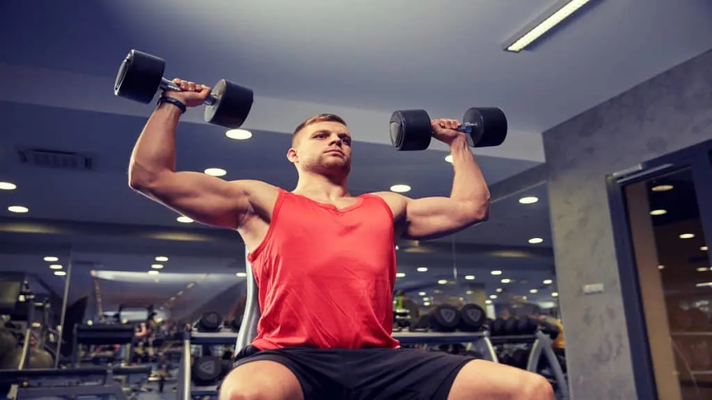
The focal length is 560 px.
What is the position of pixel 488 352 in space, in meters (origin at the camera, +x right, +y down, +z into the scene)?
(0.87, 1.01, 3.68)

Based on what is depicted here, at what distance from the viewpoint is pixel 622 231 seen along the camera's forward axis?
3264mm

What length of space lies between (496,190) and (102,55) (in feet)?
9.94

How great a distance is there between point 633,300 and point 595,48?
1.42 metres

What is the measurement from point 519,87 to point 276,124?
145 cm

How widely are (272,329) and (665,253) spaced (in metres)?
2.96

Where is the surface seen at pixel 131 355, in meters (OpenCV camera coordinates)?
(-2.04, 1.42, 5.08)

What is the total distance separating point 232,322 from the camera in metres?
3.86

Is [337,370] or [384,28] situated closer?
[337,370]

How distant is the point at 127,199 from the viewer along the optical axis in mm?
4680

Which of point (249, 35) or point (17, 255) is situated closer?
point (249, 35)

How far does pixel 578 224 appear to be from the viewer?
354 cm

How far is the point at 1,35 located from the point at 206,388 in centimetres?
217

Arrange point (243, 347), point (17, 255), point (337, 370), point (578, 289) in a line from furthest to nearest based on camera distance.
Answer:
point (17, 255) > point (578, 289) > point (243, 347) > point (337, 370)

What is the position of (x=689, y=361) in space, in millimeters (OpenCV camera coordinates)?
(1906, 924, 3189)

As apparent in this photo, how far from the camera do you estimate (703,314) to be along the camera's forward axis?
10.1ft

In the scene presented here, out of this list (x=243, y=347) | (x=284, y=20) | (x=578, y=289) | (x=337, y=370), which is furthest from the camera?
(x=578, y=289)

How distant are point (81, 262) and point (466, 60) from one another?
439cm

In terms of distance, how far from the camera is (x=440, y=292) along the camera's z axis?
530 centimetres

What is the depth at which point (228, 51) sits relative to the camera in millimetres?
2799

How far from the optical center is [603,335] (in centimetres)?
329

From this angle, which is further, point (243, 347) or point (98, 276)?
point (98, 276)

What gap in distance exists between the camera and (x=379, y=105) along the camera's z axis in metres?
3.46
